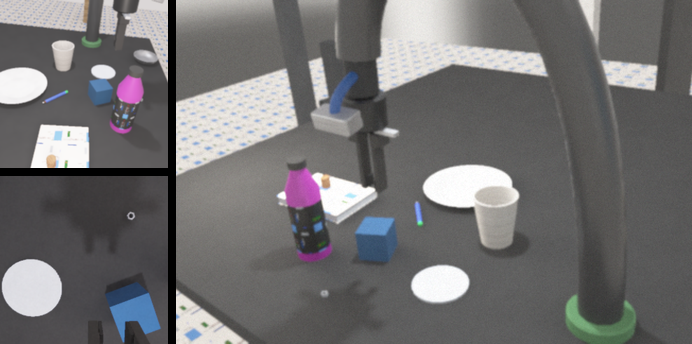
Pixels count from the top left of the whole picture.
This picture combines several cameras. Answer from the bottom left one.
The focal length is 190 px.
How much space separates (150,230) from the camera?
0.274 m

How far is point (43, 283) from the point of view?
0.920ft

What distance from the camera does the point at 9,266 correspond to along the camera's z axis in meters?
0.281

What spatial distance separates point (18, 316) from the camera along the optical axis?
292 mm

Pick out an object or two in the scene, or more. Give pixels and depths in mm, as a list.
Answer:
- coaster (31,287): 281 mm
- cube (132,308): 236 mm
- nut (133,216): 266 mm

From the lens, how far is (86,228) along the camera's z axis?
273 millimetres

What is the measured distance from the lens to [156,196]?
26.7 centimetres
